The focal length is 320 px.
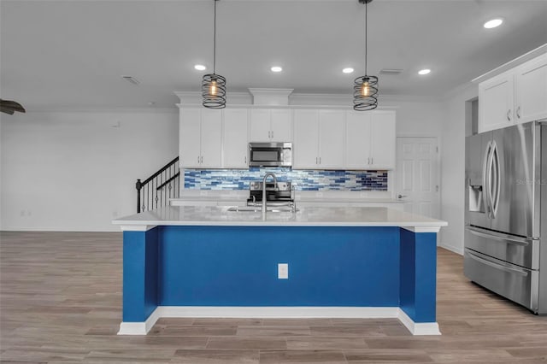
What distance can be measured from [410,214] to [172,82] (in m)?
4.09

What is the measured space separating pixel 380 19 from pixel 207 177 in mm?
3945

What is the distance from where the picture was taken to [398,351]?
2.25 metres

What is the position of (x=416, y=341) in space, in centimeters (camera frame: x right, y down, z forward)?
(109, 121, 240)

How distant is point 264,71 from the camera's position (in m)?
4.54

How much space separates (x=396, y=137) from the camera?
5988mm

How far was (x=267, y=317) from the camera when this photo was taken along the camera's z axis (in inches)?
109

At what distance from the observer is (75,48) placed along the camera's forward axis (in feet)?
12.6

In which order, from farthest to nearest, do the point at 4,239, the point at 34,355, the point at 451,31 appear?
1. the point at 4,239
2. the point at 451,31
3. the point at 34,355

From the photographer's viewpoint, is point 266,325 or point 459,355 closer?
point 459,355

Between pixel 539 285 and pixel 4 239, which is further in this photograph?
pixel 4 239

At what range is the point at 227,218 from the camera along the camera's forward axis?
8.50ft

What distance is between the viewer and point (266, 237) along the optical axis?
279 cm

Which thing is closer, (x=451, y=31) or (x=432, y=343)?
(x=432, y=343)

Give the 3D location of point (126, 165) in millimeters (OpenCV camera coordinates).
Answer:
(-3290, -374, 7086)

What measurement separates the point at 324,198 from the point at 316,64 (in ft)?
7.63

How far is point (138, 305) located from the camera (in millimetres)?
2480

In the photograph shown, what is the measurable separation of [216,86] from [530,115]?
3.04 metres

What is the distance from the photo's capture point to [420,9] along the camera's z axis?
288cm

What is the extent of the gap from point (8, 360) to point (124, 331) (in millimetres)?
702

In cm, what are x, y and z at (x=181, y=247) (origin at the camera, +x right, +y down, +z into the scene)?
(-81, 58, 279)

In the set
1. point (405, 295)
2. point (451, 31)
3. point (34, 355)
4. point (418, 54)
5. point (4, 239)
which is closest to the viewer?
point (34, 355)

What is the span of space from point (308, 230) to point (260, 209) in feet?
2.15
